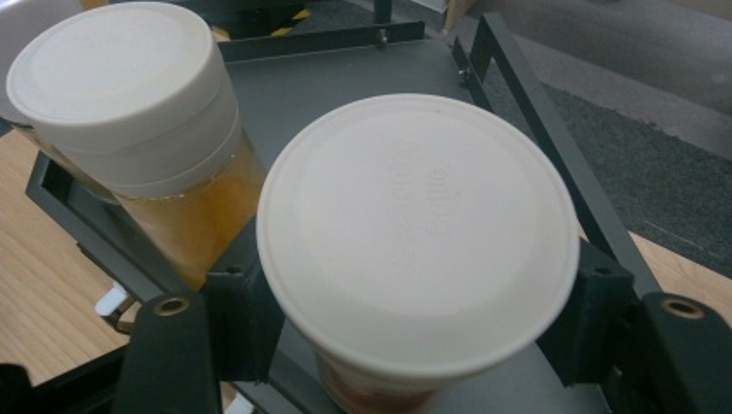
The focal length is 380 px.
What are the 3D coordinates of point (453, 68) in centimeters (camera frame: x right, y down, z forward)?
(6.7, -10.7, 28.7)

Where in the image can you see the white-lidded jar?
[418, 233]

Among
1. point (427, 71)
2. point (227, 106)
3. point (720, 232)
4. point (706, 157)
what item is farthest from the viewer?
point (706, 157)

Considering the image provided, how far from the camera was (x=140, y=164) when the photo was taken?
102 millimetres

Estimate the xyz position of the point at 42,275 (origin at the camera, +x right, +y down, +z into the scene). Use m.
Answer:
(-0.281, 0.059, 0.324)

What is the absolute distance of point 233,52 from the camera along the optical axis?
0.946 feet

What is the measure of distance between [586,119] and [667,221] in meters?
0.39

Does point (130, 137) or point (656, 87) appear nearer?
point (130, 137)

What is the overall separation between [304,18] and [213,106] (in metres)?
1.58

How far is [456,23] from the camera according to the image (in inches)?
59.44

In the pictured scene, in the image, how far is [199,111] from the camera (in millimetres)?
102

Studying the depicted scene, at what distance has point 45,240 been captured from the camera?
341mm

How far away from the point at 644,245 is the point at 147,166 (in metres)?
0.40

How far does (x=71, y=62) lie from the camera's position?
98mm

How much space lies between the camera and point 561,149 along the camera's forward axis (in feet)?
0.60

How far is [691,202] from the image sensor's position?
3.429 feet

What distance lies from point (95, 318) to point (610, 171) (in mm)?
1251

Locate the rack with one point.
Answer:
(553, 163)

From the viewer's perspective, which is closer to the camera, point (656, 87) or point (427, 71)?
point (427, 71)
